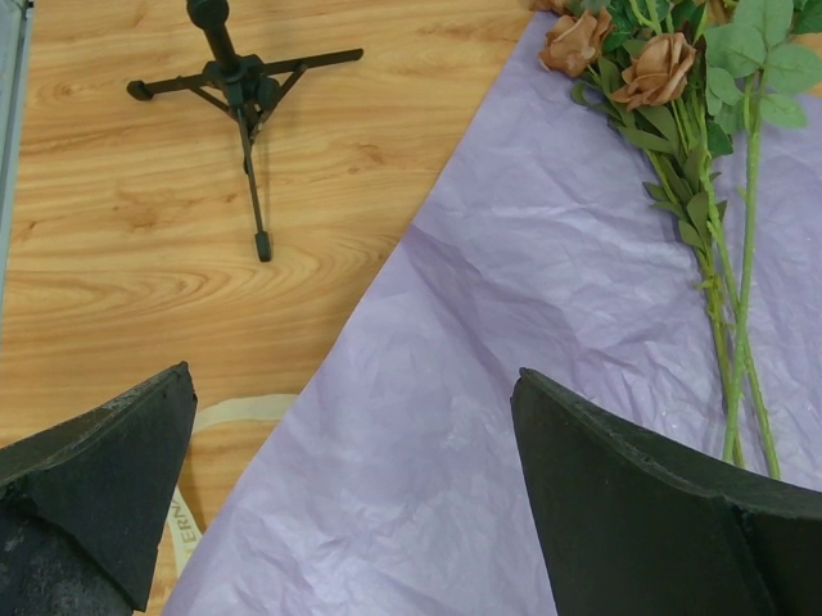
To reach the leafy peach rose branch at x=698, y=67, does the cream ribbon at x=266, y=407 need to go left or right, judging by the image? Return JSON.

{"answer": "right"}

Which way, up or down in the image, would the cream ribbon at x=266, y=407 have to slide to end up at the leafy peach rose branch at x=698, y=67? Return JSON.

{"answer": "up"}

